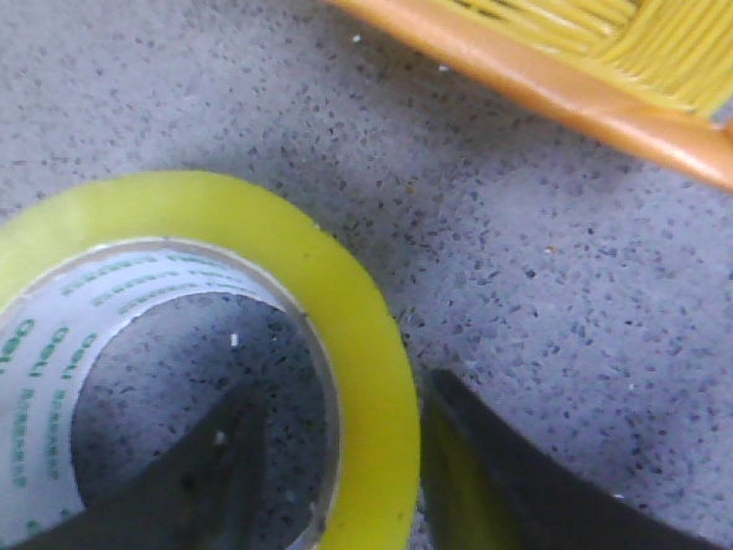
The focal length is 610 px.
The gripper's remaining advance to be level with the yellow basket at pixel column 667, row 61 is 33 mm.
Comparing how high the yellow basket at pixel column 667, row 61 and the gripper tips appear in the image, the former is higher.
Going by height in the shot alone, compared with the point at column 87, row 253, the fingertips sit lower.
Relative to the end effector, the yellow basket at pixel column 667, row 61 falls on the right.
